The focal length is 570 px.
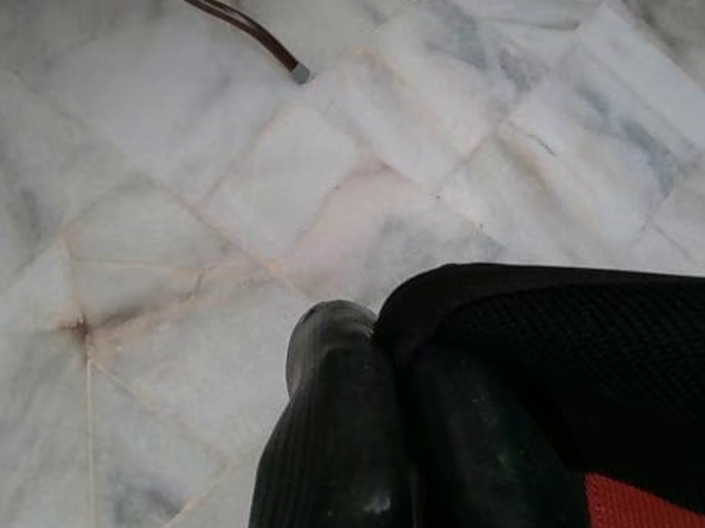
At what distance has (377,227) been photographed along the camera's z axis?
808mm

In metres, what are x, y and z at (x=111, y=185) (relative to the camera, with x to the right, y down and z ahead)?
(-0.338, -0.110, 0.787)

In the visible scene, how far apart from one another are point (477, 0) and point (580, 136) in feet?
1.05

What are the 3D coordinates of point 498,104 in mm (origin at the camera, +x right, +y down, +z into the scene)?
(238, -258, 923)

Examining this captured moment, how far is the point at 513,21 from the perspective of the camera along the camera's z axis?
1008 mm

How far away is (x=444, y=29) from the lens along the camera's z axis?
98.0cm

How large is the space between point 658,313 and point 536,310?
0.01 m

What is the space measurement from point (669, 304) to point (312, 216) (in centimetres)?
74.4

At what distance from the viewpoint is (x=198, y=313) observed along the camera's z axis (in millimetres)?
727

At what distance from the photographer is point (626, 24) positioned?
1039 mm

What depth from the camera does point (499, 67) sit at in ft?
3.14

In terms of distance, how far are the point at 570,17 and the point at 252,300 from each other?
777 mm

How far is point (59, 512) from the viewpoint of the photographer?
61.9 centimetres

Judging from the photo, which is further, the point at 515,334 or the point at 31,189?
the point at 31,189

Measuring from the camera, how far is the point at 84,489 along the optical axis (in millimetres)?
631

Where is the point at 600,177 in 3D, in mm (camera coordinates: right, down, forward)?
(389, -136, 888)

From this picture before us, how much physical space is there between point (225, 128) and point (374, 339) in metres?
0.82

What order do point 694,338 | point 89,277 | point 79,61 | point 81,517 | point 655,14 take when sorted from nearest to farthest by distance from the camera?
1. point 694,338
2. point 81,517
3. point 89,277
4. point 79,61
5. point 655,14

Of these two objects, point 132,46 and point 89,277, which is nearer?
point 89,277

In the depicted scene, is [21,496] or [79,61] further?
[79,61]

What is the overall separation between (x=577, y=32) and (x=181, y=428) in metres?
0.93

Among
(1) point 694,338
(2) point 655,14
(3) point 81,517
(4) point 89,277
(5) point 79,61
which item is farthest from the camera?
(2) point 655,14

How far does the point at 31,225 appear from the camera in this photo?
74.9 centimetres
